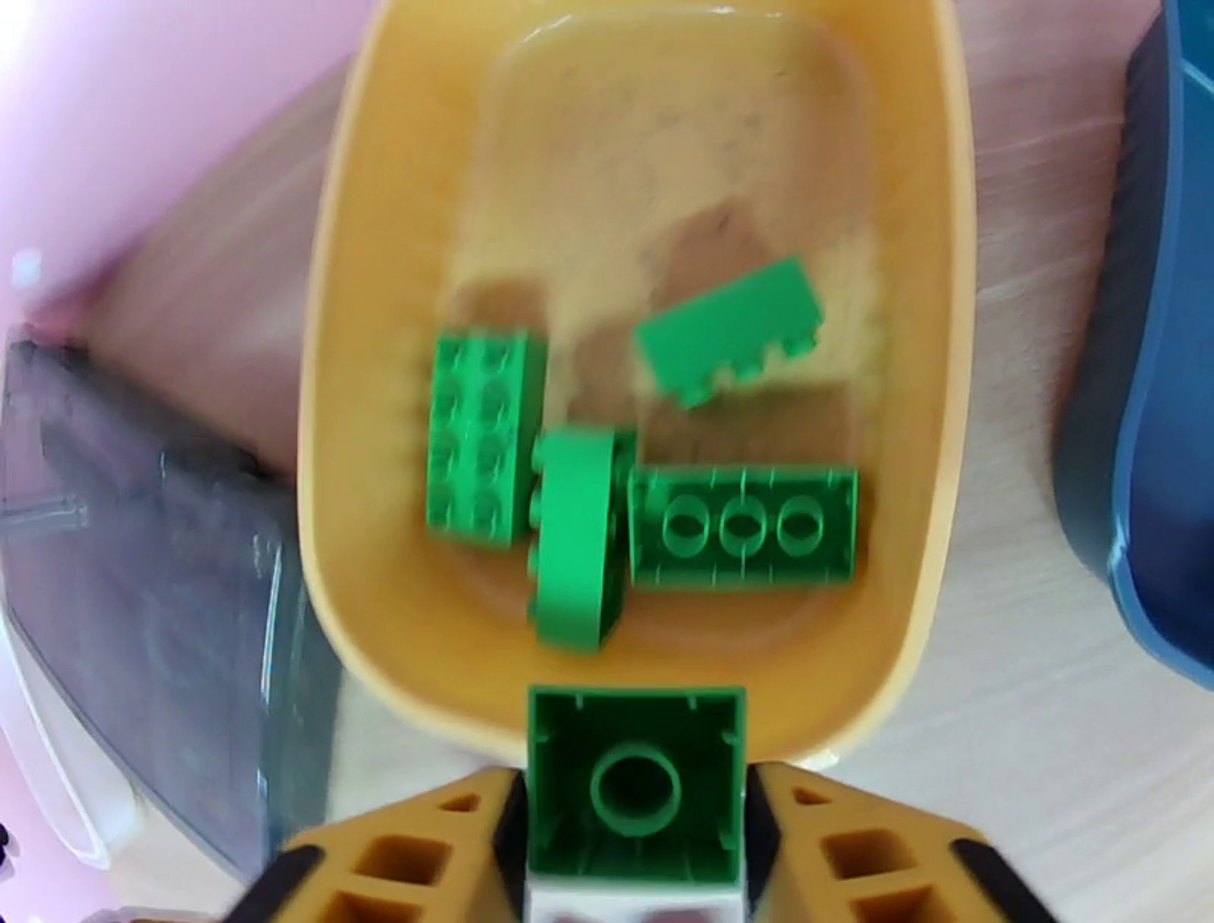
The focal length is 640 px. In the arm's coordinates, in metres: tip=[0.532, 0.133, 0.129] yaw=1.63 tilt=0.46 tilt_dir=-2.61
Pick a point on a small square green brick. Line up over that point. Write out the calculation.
Small square green brick: pixel (636, 782)
Spot straight below the gripper: (641, 796)
Offset right in the picture ≈ -0.001 m
Offset up in the picture ≈ 0.002 m
Picture right, in the arm's axes = (cos(yaw), sin(yaw)) = (cos(1.63), sin(1.63)) = (-0.059, 0.998)
Picture up, in the arm's axes = (-sin(yaw), cos(yaw)) = (-0.998, -0.059)
Move = offset right × picture right + offset up × picture up = -0.001 × (-0.059, 0.998) + 0.002 × (-0.998, -0.059) = (-0.002, -0.001) m
Target = tip + move = (0.532, 0.133) + (-0.002, -0.001) = (0.530, 0.132) m
Length of the move = √((-0.002)² + (-0.001)²) = 0.002 m
Lined up before moving (within 0.02 m)? 0.002 < 0.02, so yes
